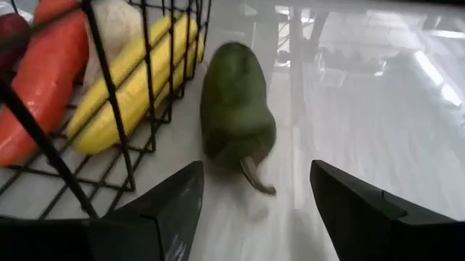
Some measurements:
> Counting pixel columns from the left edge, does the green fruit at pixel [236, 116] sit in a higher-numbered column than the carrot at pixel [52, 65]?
Yes
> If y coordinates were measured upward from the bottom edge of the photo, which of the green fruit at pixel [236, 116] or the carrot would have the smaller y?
The green fruit
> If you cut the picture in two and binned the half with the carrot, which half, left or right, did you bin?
Left
